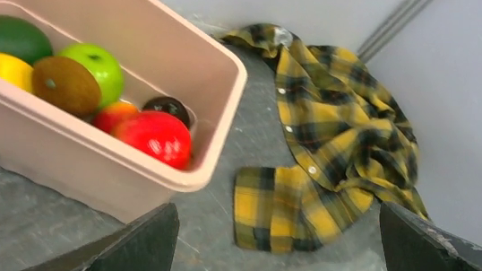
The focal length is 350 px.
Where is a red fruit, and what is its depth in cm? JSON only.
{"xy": [156, 132], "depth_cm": 31.6}
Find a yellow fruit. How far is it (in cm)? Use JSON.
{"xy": [6, 66], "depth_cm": 31.8}
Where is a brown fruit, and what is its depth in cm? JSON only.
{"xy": [63, 82], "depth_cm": 31.8}
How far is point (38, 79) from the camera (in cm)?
31.2
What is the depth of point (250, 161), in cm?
56.4
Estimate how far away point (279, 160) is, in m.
0.610
